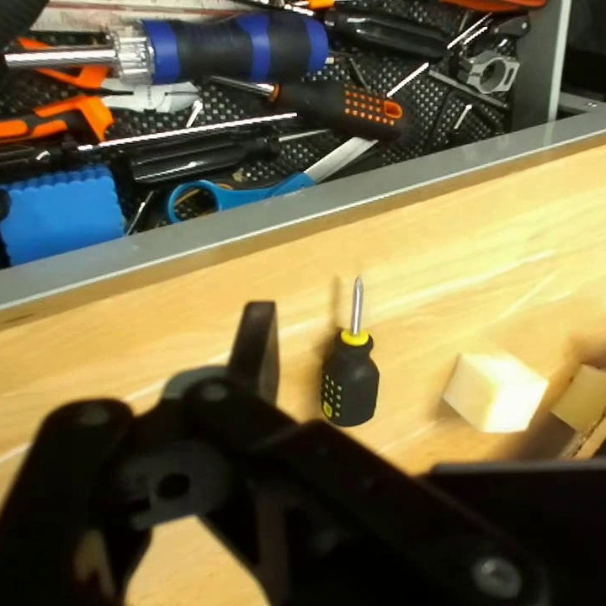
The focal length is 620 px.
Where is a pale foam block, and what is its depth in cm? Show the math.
Position in the image: (494, 392)
Edges: (455, 369), (533, 415)
Span in the image = √((533 - 455)² + (415 - 369)²) = 91 px
Physical span ≈ 7.1 cm
Distance from the camera = focal length · physical span / span in the image = 620 · 7.1 / 91 = 48.4 cm
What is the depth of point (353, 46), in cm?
41.1
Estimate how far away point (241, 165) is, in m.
0.405
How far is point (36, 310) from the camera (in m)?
0.274
